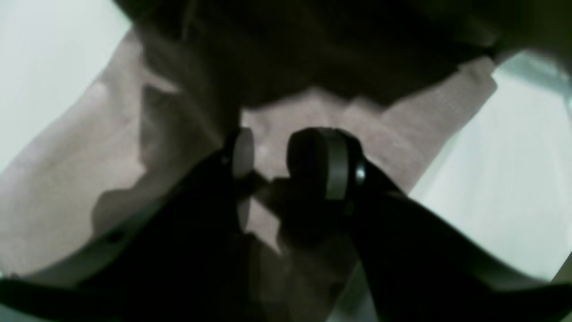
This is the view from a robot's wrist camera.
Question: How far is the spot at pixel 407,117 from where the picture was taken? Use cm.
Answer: Approx. 12.6 cm.

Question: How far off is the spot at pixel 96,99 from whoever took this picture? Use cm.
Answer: Approx. 11.6 cm.

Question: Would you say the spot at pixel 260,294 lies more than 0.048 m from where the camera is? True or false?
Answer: True.

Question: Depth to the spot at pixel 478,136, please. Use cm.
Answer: Approx. 13.8 cm.

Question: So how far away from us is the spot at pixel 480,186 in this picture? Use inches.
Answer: Approx. 5.5 in.

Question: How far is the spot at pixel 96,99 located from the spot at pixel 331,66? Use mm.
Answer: Approx. 117 mm.

